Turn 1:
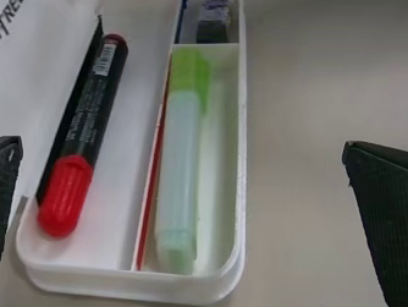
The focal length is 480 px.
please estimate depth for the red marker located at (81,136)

21.4cm

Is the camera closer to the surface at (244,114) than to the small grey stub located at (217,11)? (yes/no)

yes

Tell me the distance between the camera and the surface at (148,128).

23.1cm

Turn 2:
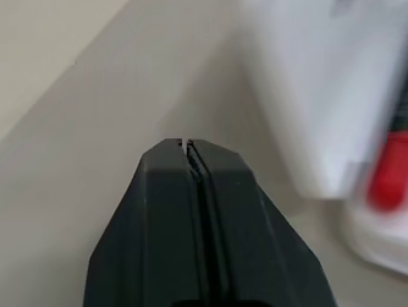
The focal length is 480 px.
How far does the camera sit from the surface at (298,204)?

18.5cm

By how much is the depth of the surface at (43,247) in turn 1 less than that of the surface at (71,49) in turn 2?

7.7cm

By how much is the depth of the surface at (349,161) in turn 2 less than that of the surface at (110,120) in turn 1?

5.5cm

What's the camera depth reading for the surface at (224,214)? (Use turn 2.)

6.8cm

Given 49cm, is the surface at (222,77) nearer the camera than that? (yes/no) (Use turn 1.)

yes

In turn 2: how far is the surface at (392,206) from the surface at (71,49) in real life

18.6cm

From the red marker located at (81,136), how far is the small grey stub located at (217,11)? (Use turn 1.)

11.5cm

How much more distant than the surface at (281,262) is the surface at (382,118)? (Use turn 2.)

12.9cm

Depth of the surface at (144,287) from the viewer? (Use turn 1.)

17.4cm

